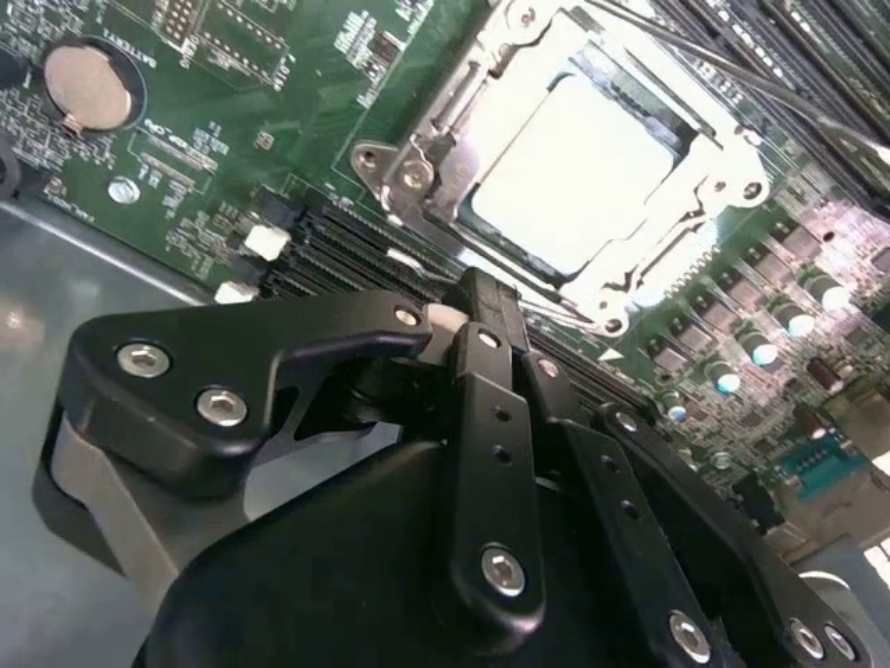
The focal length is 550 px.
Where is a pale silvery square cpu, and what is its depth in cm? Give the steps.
Pixel: (581, 176)
Edges: (524, 250), (627, 113)
Size in pixels = √((627 - 524)² + (250 - 113)²) = 171 px
Physical size ≈ 4.5 cm
Distance from the camera = focal length · physical size / size in pixels = 550 · 4.5 / 171 = 14.5 cm
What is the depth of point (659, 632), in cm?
6.3
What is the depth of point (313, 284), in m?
0.170
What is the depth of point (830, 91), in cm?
14.3
